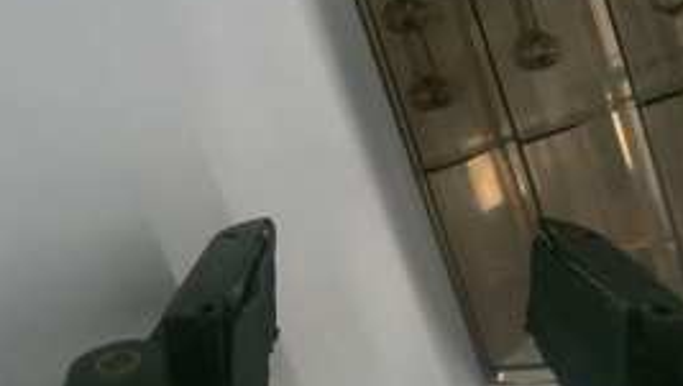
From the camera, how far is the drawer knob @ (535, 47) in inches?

~6.3 inches.

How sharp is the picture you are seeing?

Somewhat soft and blurry.

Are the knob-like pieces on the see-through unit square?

No, the knob-like pieces are round.

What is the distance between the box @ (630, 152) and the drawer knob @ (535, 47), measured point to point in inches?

~1.5 inches.

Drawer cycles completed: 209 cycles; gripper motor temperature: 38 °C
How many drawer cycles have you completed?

I have completed 209 drawer cycles.

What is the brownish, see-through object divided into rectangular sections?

It looks like a clear plastic unit with small compartments or drawers.

